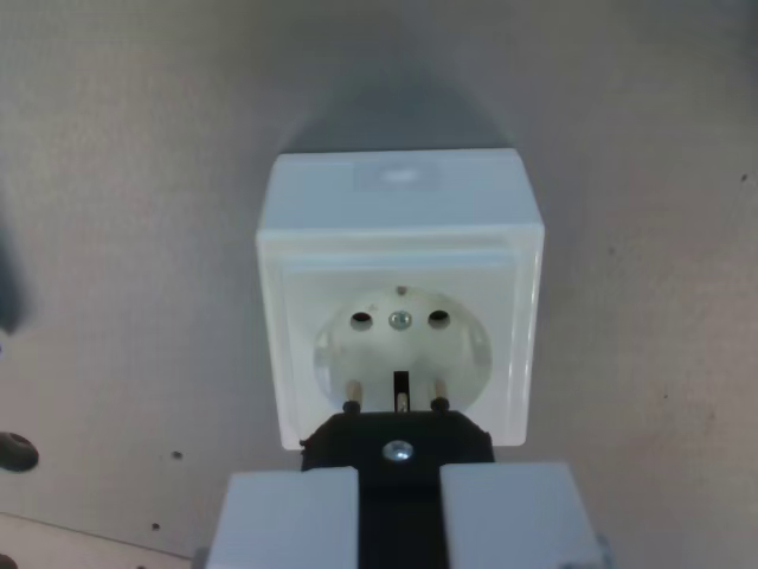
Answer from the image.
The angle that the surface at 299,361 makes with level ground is 2 degrees.
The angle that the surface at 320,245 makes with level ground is 32 degrees.
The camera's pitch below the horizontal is 60 degrees.
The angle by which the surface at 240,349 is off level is 0 degrees.
